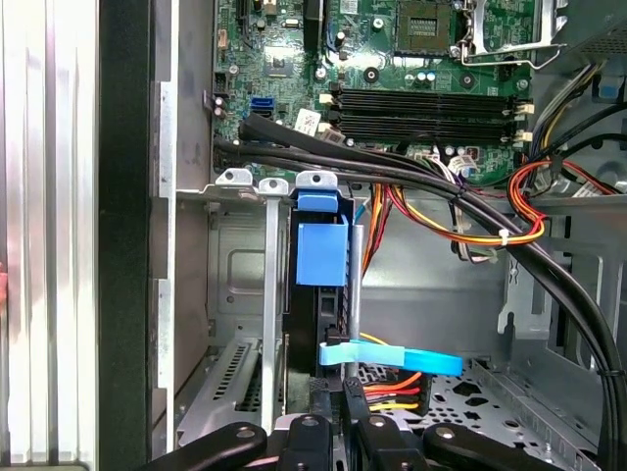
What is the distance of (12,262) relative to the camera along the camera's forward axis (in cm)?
31.7

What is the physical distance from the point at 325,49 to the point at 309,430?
0.27 meters

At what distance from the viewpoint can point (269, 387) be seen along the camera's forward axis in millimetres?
170

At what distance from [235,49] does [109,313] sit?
0.23 metres

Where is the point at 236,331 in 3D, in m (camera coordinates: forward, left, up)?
(0.319, 0.064, -0.075)

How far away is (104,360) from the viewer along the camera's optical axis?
0.482 ft

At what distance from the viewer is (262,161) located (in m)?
0.24

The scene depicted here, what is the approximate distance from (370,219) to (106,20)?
0.17 meters

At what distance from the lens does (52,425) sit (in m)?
0.33

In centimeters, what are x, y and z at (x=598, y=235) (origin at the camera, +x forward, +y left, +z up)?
(22.6, -16.8, 0.2)

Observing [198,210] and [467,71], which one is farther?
[467,71]

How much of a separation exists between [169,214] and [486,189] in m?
0.25

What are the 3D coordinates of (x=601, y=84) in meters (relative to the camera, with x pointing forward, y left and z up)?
(0.309, -0.232, 0.125)

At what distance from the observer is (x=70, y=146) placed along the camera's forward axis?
1.027 ft

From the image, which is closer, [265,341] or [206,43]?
[265,341]

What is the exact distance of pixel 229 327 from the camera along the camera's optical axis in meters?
0.32

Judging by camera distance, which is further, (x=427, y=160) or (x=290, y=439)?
(x=427, y=160)

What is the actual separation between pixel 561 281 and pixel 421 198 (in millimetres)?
131

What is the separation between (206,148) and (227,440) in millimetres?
223

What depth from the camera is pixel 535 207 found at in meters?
0.29

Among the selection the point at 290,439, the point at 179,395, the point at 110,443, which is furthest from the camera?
the point at 179,395

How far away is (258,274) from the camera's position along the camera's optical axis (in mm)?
319

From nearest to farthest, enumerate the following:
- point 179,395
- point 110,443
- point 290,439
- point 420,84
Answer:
1. point 290,439
2. point 110,443
3. point 179,395
4. point 420,84
